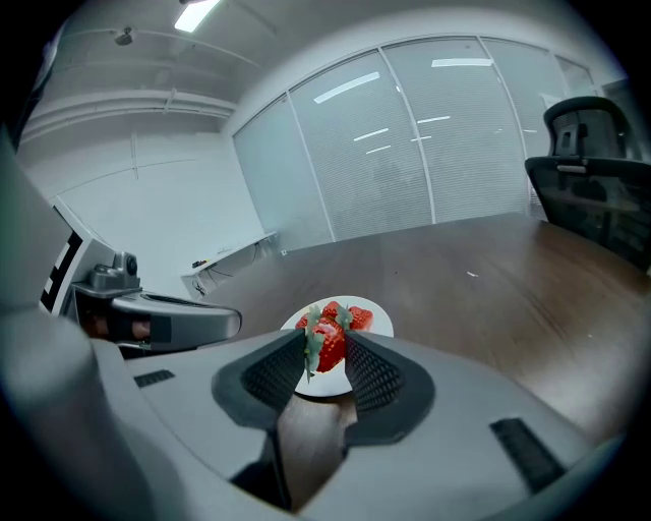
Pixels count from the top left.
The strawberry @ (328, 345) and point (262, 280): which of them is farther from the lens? point (262, 280)
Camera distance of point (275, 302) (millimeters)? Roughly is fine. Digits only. 322
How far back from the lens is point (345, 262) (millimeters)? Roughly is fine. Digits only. 412
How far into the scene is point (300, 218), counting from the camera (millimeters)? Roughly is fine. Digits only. 1886
